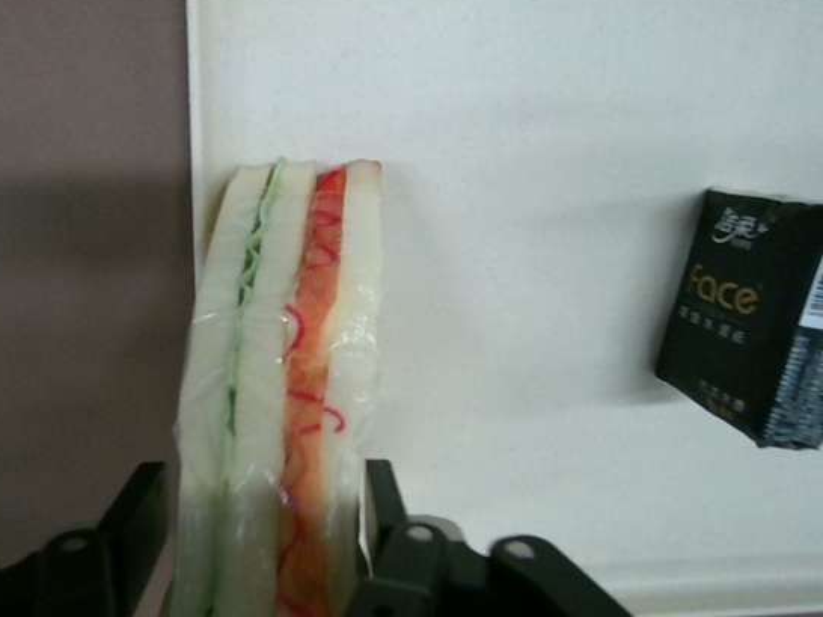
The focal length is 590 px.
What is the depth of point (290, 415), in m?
0.139
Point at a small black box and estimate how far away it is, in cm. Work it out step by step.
Pixel: (740, 352)
Opposite edges: (739, 195), (739, 429)
Apparent span = 429 - 195 = 234 px
Real span ≈ 7.5 cm
Distance = focal length × real span / apparent span = 590 × 7.5 / 234 = 18.9 cm
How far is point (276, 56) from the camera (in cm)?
19.0
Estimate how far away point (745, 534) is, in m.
0.248
